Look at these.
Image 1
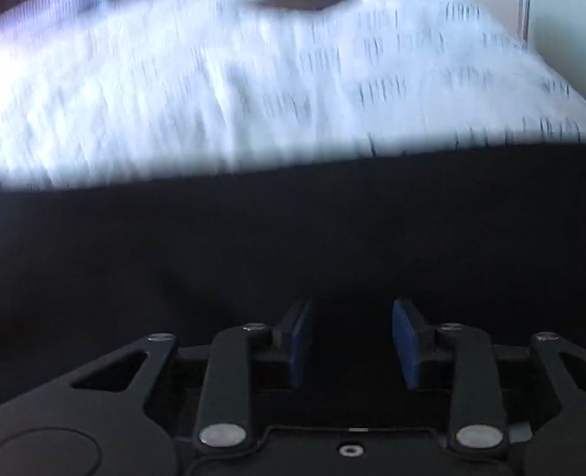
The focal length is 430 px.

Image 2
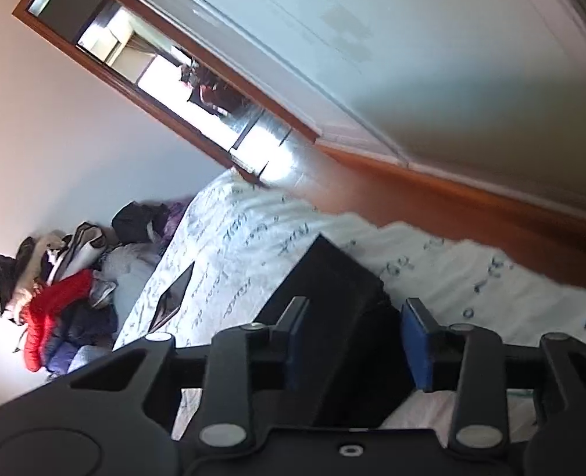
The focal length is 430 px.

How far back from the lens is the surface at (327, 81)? 84.9 centimetres
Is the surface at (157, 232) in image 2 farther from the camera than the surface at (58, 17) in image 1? Yes
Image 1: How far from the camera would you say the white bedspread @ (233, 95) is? 30.2 centimetres
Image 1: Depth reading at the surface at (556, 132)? 20.2 centimetres
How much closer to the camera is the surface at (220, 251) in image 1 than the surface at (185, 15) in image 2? 103.9 centimetres
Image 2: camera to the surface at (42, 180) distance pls 251.9 centimetres
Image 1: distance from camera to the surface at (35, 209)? 22.8 centimetres
